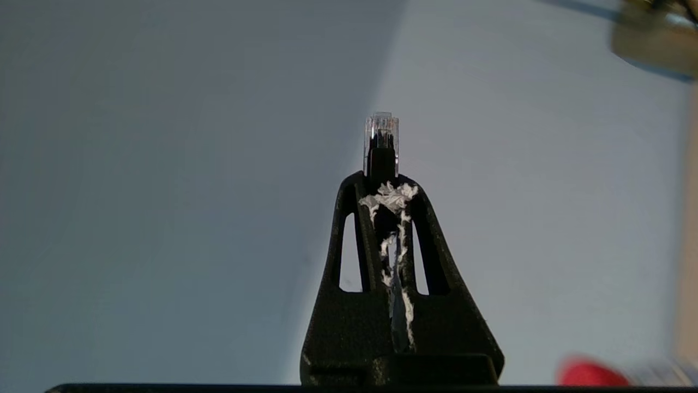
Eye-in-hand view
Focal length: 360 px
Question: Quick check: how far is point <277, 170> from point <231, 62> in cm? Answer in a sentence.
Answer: It's about 14.0 cm.

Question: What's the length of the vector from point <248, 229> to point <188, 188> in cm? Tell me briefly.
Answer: 7.7 cm

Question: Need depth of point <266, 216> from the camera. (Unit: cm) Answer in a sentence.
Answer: It's roughly 35.2 cm from the lens.

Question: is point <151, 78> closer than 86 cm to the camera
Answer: Yes

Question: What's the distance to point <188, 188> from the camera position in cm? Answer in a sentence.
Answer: It's 35.9 cm away.

